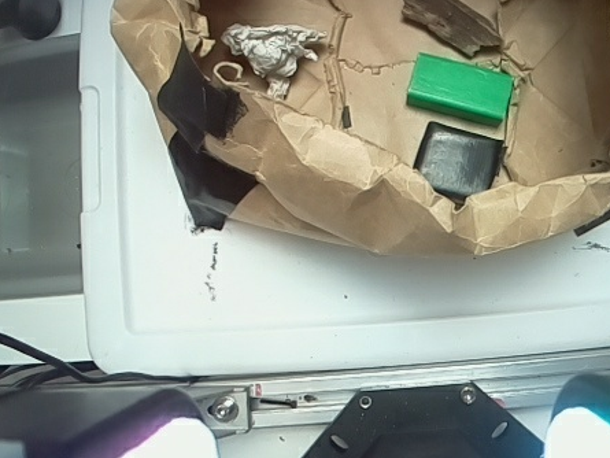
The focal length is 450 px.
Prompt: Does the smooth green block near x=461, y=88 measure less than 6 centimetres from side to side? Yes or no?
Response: Yes.

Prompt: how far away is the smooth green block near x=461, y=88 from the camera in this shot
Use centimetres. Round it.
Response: 27 centimetres.

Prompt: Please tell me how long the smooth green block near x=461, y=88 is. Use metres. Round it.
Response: 0.06 metres.

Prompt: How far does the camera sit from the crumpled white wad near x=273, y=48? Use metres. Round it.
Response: 0.26 metres.

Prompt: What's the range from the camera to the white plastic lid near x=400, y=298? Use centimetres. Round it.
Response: 28 centimetres.

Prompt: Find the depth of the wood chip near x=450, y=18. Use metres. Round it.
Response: 0.28 metres.

